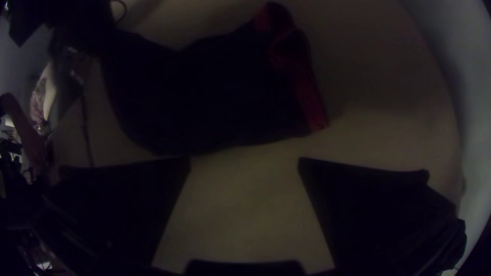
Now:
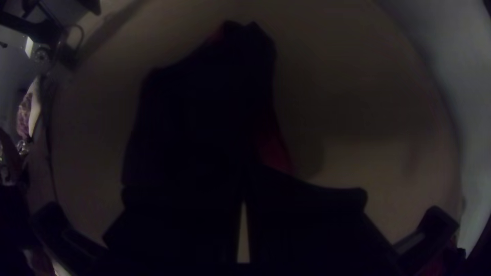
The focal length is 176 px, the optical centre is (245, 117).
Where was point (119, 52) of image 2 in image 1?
[167, 23]
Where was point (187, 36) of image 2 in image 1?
[235, 11]
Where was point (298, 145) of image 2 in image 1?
[331, 98]
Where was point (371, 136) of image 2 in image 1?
[383, 98]
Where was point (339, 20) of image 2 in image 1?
[359, 6]
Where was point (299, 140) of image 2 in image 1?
[331, 94]
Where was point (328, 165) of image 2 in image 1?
[352, 115]
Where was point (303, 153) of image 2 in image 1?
[334, 104]
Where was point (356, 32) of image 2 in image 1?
[372, 17]
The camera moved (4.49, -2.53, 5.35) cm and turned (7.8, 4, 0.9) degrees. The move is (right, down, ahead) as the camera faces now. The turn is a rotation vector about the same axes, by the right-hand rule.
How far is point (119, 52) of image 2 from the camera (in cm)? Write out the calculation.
Match in image 1: (167, 23)
Lens distortion: too large to triangulate
Depth by eye ≈ 22.5 cm
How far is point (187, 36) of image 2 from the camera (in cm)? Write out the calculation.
Match in image 1: (235, 11)
Lens distortion: too large to triangulate
Depth by eye ≈ 22.1 cm
